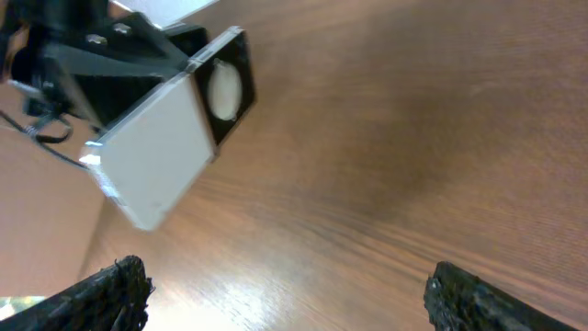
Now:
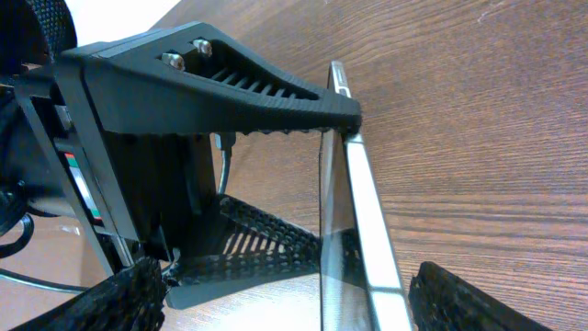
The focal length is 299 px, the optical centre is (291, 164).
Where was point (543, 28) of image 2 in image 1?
[516, 116]
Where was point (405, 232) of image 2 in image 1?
[358, 245]
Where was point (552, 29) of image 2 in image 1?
[522, 120]
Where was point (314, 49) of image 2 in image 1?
[341, 68]
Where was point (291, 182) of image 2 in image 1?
[288, 176]
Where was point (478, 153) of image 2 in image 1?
[432, 201]
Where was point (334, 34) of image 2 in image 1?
[361, 61]
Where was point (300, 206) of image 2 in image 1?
[289, 198]
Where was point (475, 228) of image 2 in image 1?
[409, 260]
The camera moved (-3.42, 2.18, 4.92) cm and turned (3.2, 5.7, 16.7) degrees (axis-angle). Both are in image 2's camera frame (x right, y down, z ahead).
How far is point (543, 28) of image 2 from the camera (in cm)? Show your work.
In image 1: (516, 116)
Lens distortion: small
Without the rotation = (516, 116) rotated by (-3.2, -5.7, -16.7) degrees = (452, 82)
Parallax in x = 452 − 543 = -91 px
Pixels from centre = 452 − 291 = 161 px
Depth = (focal length × move right − pixels from centre × move ahead) / parallax = (299 × (-3.42) − 161 × 4.92) / (-91) = (-1022.58 − 792.12) / (-91) = -1814.7 / (-91) = 19.9 cm
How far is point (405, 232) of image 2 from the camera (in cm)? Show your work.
In image 1: (358, 245)
Lens distortion: small
Without the rotation = (358, 245) rotated by (-3.2, -5.7, -16.7) degrees = (351, 243)
Parallax in x = 351 − 405 = -54 px
Pixels from centre = 351 − 291 = 60 px
Depth = (focal length × move right − pixels from centre × move ahead) / parallax = (299 × (-3.42) − 60 × 4.92) / (-54) = (-1022.58 − 295.2) / (-54) = -1317.78 / (-54) = 24.4 cm
